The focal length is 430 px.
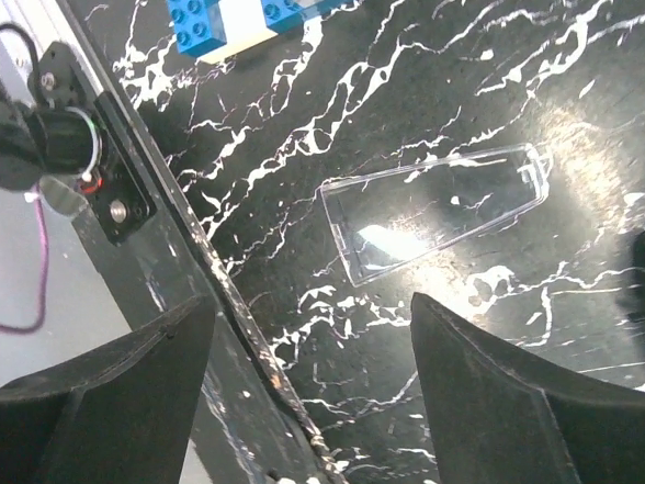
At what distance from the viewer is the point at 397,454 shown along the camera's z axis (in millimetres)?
336

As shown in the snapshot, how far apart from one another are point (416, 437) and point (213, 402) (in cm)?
19.5

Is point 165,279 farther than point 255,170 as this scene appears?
Yes

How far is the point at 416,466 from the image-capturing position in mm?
330

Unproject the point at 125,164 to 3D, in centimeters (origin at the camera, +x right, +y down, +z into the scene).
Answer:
(-18.4, -7.3, 39.7)

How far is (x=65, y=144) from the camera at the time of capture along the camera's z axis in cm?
36.7

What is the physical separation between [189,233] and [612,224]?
0.323m

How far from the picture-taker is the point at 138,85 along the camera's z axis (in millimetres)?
384

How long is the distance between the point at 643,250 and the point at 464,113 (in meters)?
0.131

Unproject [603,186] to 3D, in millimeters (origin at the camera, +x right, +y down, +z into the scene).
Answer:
(164, -33, 251)

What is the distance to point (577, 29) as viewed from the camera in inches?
9.61

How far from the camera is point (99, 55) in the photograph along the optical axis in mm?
399

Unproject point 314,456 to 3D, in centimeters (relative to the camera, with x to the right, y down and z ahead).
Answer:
(-0.7, 19.2, 38.1)

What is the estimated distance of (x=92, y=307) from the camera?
18.24 inches

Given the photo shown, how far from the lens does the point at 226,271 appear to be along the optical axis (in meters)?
0.377

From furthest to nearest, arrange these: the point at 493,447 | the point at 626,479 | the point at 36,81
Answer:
the point at 36,81, the point at 493,447, the point at 626,479

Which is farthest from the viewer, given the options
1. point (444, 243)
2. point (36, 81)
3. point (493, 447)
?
point (36, 81)

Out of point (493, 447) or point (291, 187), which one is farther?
point (291, 187)

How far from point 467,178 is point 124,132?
31.1 cm

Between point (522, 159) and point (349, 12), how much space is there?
0.500 feet

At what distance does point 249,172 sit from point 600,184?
0.799 feet

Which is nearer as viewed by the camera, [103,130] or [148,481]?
[148,481]

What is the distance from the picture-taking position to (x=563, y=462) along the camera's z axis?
5.9 cm
